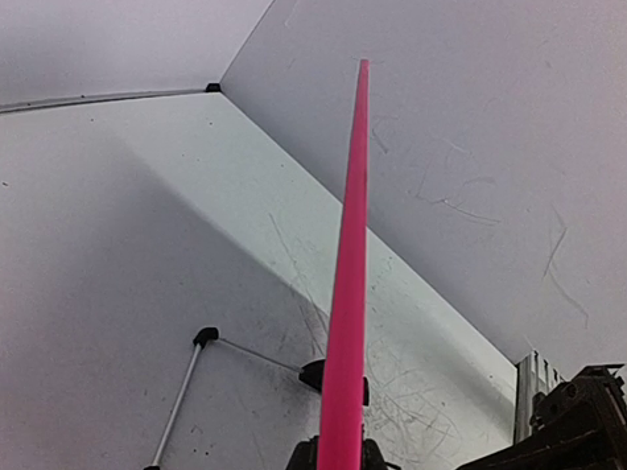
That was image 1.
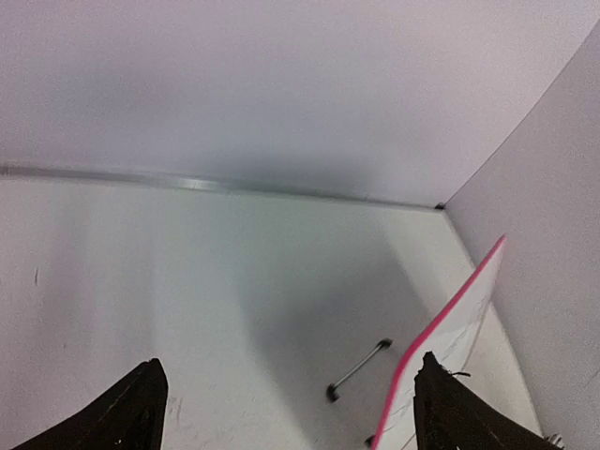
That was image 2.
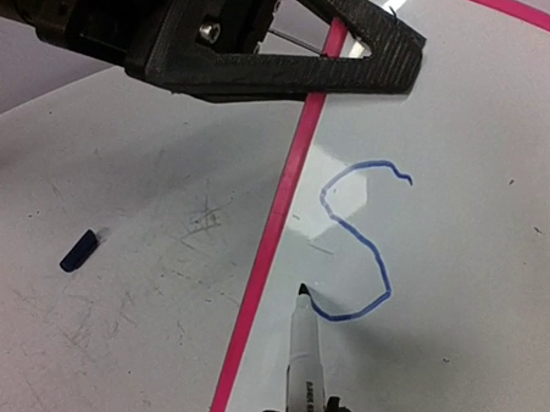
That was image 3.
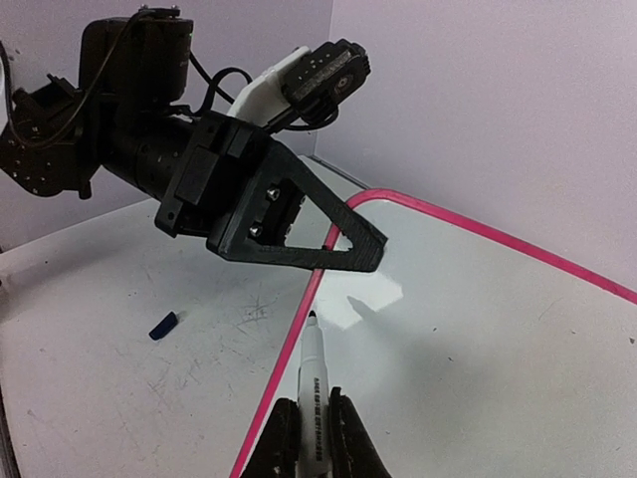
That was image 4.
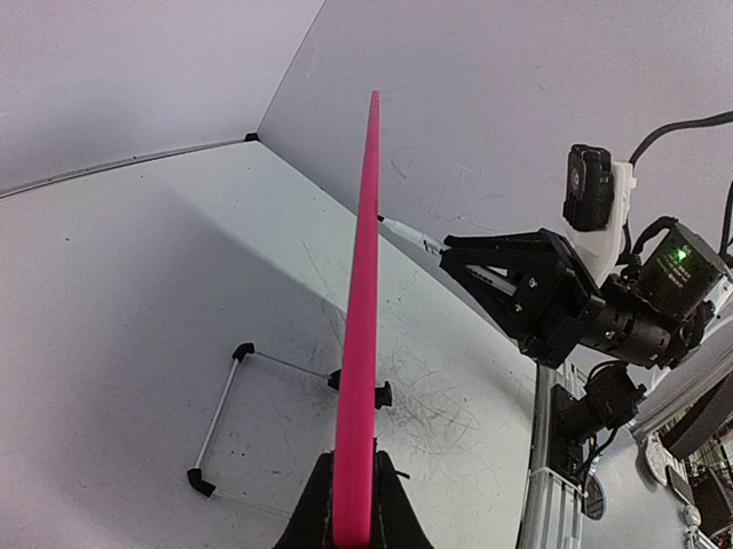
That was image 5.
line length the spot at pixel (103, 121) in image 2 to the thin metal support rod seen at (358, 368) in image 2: 22.4 in.
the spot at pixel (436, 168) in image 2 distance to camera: 29.8 in.
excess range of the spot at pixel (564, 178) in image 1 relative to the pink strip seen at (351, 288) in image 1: 20.1 in.
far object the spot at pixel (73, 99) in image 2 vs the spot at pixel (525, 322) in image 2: The spot at pixel (525, 322) in image 2.
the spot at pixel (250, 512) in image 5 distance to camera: 10.2 in.
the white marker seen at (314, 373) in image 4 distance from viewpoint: 4.0 in.
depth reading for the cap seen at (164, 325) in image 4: 14.9 in.
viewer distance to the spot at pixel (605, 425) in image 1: 6.9 in.
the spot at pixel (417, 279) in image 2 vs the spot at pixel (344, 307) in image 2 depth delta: 4.0 in.
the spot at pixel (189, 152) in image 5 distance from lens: 24.6 in.
